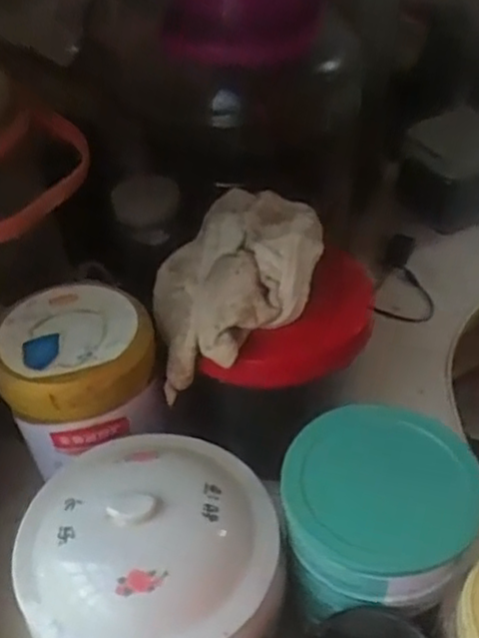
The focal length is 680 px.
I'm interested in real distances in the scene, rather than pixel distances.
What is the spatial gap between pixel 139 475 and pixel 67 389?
0.295ft

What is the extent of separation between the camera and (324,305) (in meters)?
0.557

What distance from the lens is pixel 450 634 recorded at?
39.9 cm

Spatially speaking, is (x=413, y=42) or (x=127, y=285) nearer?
(x=127, y=285)

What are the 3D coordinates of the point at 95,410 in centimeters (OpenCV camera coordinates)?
(-10.8, 6.9, 50.4)

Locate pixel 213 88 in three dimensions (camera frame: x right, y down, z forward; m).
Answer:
(-0.024, -0.196, 0.629)

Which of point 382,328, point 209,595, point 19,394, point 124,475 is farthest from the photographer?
point 382,328

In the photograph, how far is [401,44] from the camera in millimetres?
849

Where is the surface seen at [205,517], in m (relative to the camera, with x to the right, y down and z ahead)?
(-0.022, 0.128, 0.426)

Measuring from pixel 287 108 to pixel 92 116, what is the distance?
0.662 ft

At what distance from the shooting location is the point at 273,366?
532 millimetres

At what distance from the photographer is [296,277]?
21.07 inches

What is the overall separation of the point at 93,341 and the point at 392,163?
0.609 m

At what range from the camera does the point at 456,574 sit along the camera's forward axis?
427 mm

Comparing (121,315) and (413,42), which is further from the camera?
(413,42)

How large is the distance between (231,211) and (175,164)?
79mm

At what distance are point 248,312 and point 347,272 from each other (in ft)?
0.397

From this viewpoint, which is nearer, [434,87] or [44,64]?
[44,64]

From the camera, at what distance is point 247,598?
0.403 meters

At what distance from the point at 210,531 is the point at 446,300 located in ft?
1.629

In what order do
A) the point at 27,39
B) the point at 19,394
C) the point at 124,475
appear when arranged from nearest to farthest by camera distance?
1. the point at 124,475
2. the point at 19,394
3. the point at 27,39

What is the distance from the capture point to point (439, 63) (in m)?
0.886

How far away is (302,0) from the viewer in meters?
0.617
